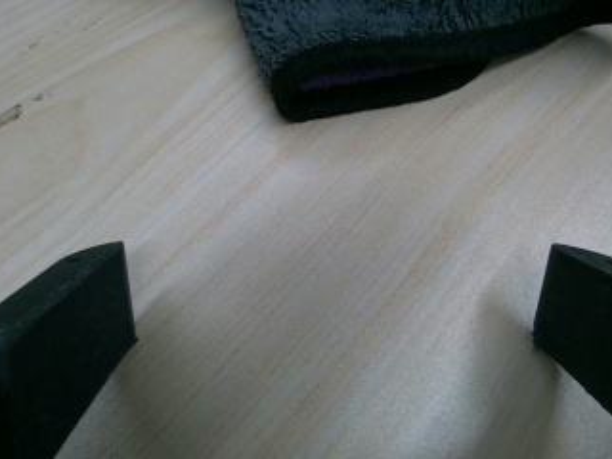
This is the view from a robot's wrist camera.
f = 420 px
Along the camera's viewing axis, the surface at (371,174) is 0.117 m out.
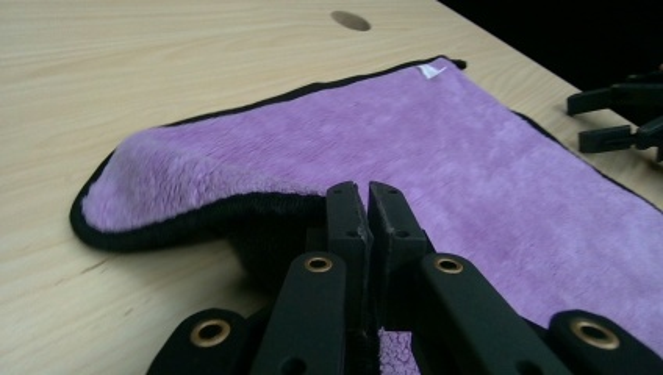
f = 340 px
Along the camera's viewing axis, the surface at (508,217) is 0.242 m out.
